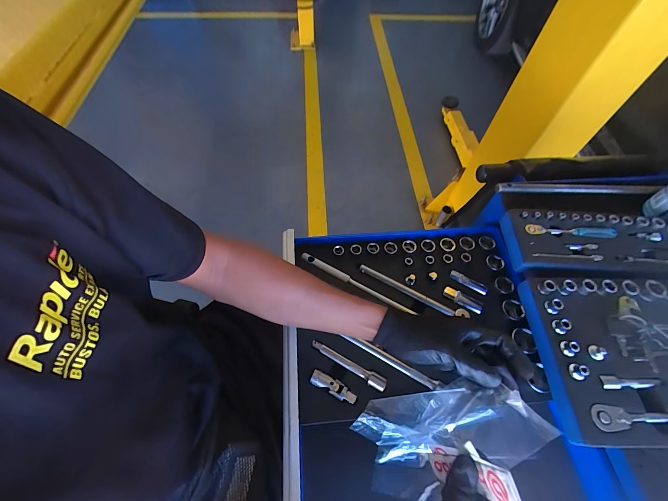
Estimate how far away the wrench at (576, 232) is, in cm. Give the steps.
Opposite edges: (524, 228), (617, 233)
Actual size parallel to the image plane ≈ 14.1 cm
Apparent size = √((617 − 524)² + (233 − 228)²) = 93 px
Focal length ≈ 290 px
Depth = focal length × actual size / apparent size = 290 × 14.1 / 93 = 44.0 cm
